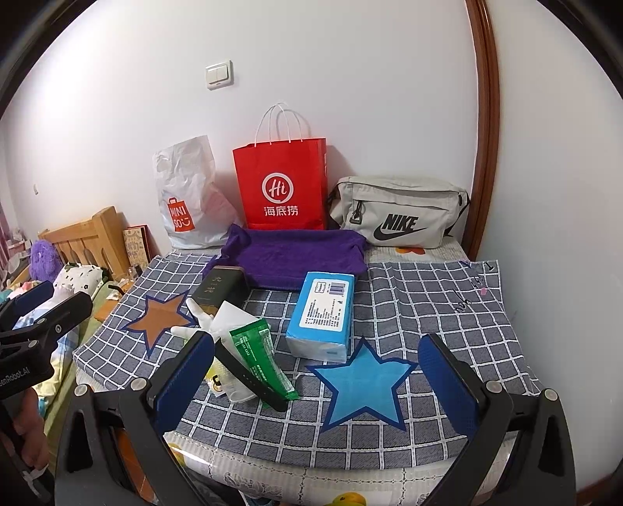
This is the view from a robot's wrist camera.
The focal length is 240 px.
Query: Where along the depth axis is the spot at pixel (x=398, y=277), counting from the camera?
Result: 520 mm
Query: Find the purple towel and give the pixel.
Result: (x=300, y=259)
